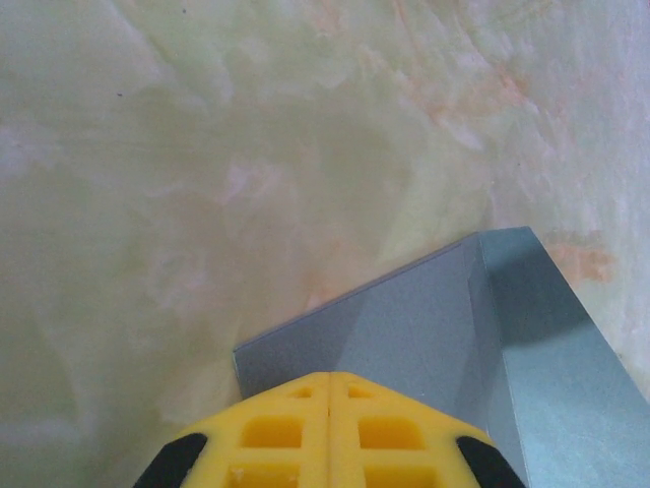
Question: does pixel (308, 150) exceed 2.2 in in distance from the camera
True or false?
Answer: True.

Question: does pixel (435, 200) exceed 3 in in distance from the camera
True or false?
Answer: True.

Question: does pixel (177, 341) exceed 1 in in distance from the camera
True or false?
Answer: True.

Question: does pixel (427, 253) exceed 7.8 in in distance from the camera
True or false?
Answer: False.

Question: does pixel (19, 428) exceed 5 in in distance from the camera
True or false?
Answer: False.

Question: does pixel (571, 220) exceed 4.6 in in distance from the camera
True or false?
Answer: True.

